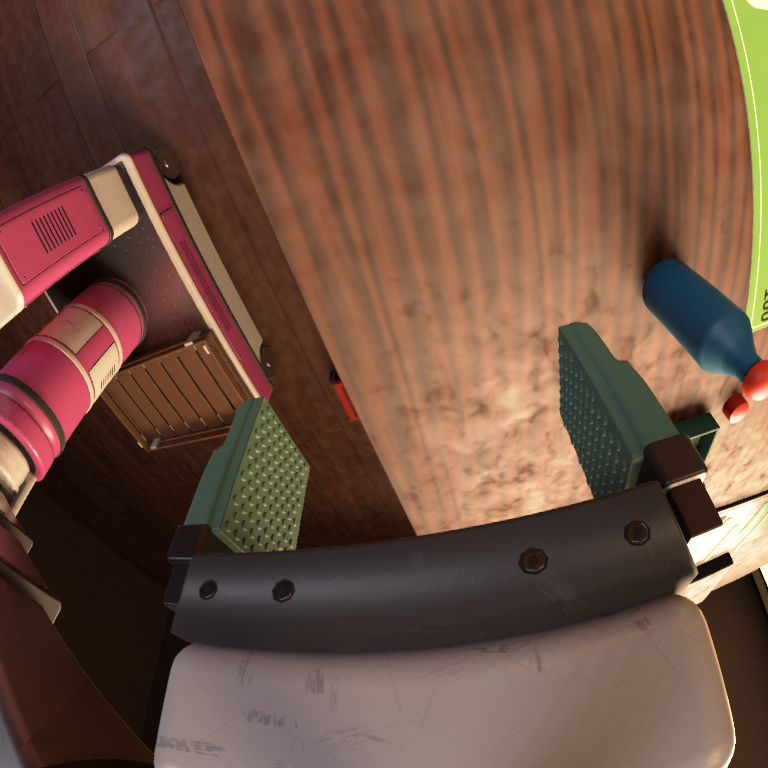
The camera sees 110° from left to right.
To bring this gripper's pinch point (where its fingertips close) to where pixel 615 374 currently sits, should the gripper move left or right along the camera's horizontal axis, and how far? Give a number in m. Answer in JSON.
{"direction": "right", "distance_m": 0.045}

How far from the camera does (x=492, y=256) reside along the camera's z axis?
34.8 cm

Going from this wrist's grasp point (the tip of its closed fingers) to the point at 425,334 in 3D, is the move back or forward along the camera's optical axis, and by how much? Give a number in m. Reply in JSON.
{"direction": "forward", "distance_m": 0.273}

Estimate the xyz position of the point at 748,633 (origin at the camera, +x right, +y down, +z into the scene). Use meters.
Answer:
(2.346, 1.606, 1.427)

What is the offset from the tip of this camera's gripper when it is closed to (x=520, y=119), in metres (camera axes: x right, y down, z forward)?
(0.101, -0.226, 0.136)

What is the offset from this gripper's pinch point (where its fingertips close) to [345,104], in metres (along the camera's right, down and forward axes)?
(-0.042, -0.231, 0.135)

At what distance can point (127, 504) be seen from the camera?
2.07m

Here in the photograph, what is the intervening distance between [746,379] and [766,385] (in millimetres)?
19

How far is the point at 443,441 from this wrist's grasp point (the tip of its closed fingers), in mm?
384

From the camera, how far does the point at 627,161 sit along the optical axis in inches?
10.94

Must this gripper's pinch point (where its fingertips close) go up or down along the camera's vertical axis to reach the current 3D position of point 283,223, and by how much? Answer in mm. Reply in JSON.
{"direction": "up", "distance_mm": 151}

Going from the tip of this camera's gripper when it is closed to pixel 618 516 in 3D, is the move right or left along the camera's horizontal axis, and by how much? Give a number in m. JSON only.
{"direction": "right", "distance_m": 0.027}

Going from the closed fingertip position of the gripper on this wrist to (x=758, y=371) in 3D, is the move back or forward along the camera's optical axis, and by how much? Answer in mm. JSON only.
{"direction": "forward", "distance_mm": 82}

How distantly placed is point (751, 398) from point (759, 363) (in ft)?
0.10

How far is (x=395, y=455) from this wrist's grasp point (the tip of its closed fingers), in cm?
40.0

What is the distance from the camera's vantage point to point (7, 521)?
0.27 metres

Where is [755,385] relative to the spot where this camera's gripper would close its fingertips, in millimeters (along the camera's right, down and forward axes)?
(278, -6, 85)

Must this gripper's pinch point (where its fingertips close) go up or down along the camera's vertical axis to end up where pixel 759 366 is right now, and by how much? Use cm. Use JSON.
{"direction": "up", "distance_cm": 2.1}

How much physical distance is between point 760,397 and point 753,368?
2.6 centimetres

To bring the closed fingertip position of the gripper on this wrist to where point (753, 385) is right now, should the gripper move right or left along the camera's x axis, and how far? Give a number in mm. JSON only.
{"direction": "right", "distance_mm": 277}
